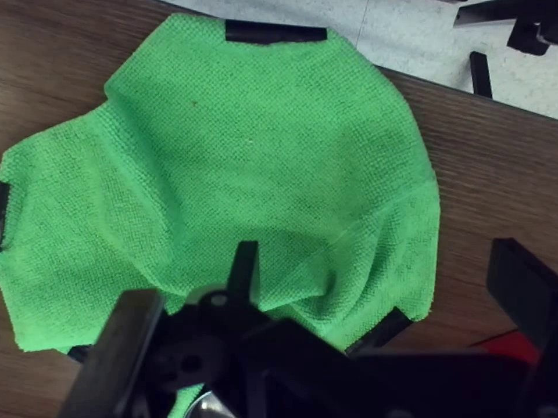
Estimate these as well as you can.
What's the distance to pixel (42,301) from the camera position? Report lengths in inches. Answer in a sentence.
Pixel (42,301) lies at roughly 10 inches from the camera.

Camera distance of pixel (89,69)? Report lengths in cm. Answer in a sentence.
The distance from the camera to pixel (89,69) is 23 centimetres.

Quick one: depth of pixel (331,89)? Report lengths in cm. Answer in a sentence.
The distance from the camera to pixel (331,89) is 21 centimetres.

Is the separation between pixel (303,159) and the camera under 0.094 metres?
No

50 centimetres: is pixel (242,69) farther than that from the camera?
No

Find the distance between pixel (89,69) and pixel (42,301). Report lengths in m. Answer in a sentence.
As the crow flies, pixel (89,69) to pixel (42,301) is 0.14 metres.

